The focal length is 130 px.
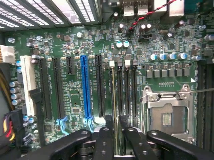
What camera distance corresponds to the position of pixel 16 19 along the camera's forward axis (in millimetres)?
151

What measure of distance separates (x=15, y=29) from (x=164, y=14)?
201 millimetres

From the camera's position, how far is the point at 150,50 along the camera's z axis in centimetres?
18.7

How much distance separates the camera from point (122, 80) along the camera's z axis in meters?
0.191

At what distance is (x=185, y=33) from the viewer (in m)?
0.182

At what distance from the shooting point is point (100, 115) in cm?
19.2

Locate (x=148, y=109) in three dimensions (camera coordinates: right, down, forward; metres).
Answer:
(0.062, 0.042, 0.193)

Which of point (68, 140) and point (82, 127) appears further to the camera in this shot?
point (82, 127)

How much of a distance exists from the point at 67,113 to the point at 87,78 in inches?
2.54

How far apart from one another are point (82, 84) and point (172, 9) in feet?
0.479

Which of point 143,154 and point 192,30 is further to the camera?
point 192,30

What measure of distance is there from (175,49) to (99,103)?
133 millimetres

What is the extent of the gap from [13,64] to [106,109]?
0.153 meters

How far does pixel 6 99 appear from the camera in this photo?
194 millimetres

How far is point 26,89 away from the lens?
18.4 centimetres

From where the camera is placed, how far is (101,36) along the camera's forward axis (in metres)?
0.187

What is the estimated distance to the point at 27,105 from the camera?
0.611ft

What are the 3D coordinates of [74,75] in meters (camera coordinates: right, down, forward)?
(-0.048, -0.009, 0.194)

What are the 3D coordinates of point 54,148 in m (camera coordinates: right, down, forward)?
(-0.032, 0.041, 0.079)

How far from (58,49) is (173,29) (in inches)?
6.53

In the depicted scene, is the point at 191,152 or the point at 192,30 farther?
the point at 192,30
